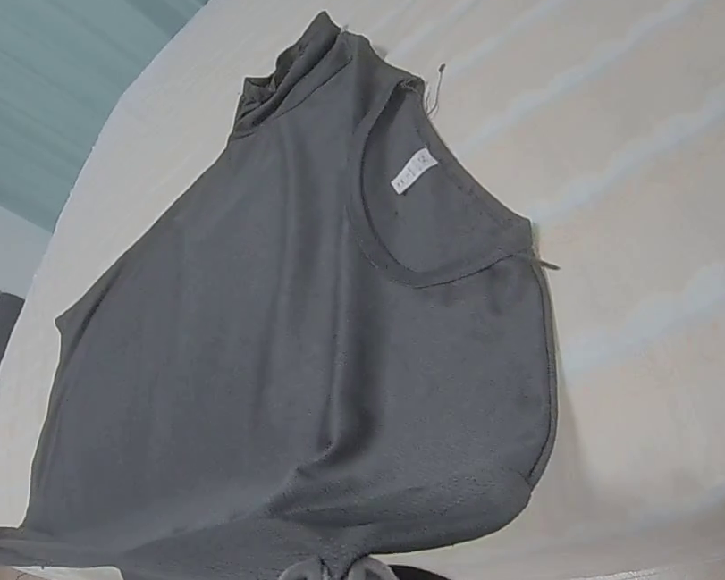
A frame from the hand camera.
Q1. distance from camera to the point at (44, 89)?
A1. About 167.0 cm.

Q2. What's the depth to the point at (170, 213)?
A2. Depth: 52.4 cm.

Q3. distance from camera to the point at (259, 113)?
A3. Estimated at 45.9 cm.

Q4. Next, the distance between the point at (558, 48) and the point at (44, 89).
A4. roughly 218.4 cm

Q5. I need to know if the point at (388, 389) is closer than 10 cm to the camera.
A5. no

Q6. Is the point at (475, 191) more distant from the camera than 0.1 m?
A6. yes

